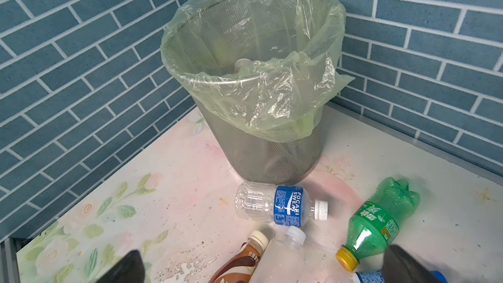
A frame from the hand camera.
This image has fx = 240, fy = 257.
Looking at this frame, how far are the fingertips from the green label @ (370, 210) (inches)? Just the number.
13
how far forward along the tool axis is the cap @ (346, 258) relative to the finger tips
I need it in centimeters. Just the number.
17
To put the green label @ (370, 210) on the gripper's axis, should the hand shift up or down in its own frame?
down
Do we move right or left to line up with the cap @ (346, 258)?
right
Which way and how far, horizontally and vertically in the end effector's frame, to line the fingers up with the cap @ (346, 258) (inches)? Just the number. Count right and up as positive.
(5, -9)
